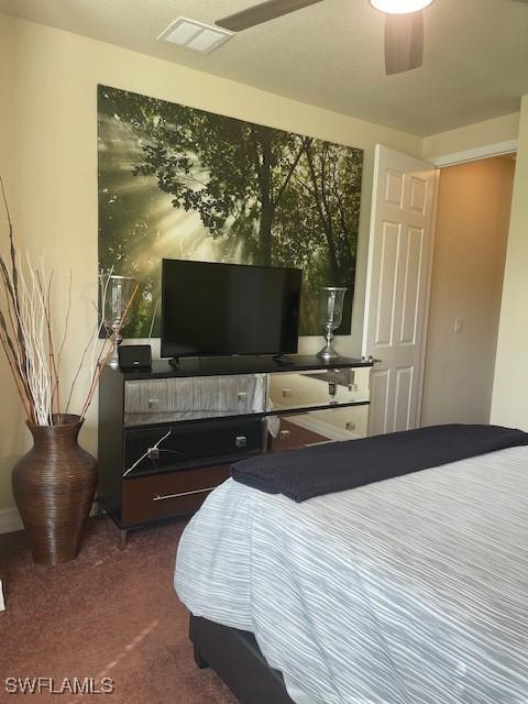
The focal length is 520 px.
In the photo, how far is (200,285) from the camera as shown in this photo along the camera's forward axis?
2852 mm

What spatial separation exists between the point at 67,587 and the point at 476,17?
119 inches

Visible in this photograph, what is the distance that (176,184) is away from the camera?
2.98 m

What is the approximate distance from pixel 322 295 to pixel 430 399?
1.54 metres

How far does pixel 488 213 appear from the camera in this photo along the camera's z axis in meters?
4.59

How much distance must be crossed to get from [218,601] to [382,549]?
0.55 metres

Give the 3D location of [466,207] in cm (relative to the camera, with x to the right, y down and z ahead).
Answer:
(172, -123, 443)

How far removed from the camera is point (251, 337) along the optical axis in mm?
3088

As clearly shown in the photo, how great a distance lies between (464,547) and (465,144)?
3379 millimetres

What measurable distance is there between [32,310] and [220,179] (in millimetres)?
1332

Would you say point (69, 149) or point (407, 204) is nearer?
point (69, 149)

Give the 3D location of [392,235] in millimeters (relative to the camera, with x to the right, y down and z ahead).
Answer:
(908, -822, 3709)

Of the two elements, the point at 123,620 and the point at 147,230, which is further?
the point at 147,230

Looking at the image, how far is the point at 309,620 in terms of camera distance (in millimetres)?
1184

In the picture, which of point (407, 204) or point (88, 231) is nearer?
point (88, 231)

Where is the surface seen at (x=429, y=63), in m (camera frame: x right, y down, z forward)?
(0.87, -1.51, 2.74)

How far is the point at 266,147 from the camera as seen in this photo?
10.8 ft

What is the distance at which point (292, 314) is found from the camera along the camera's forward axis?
3.26 m

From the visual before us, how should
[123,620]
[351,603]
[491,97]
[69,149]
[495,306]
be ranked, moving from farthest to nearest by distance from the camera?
[495,306], [491,97], [69,149], [123,620], [351,603]

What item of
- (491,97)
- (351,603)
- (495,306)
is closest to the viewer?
(351,603)

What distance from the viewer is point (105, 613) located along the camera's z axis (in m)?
2.05

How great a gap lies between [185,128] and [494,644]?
2.86 metres

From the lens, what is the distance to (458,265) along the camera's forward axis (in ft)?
14.6
